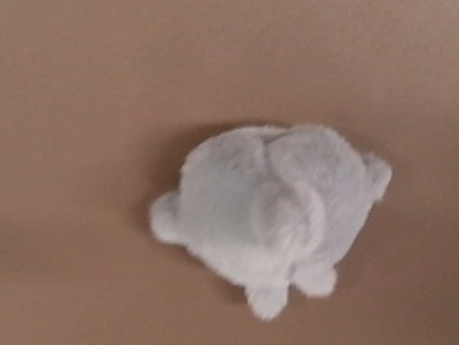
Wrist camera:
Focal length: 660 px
Grasp planning: width of the toy, in m? Tell me briefly.

Something like 0.089 meters.

What's the camera depth reading for the toy, in m? Tell me briefly.

Maybe 0.295 meters.

